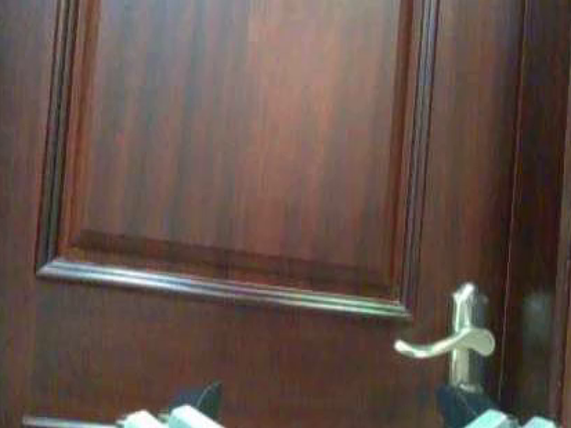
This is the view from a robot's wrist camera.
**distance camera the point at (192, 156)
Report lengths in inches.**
Approximately 21.2 inches.

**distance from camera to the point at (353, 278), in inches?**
Approximately 21.1 inches.

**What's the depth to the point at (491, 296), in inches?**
Approximately 21.1 inches.

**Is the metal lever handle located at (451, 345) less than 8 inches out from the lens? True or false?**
False.

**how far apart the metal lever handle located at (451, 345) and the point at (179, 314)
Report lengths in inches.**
Approximately 12.3 inches.

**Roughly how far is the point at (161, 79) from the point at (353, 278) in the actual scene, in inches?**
Approximately 11.3 inches.

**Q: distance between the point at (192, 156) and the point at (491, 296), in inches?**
Approximately 15.1 inches.

